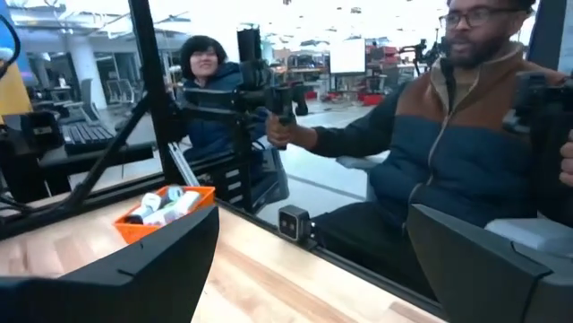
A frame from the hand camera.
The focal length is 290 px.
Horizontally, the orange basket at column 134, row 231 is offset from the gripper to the left.
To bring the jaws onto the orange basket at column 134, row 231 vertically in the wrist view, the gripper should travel 19.7 cm down.
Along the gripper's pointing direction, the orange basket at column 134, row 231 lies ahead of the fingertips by 28.9 cm.
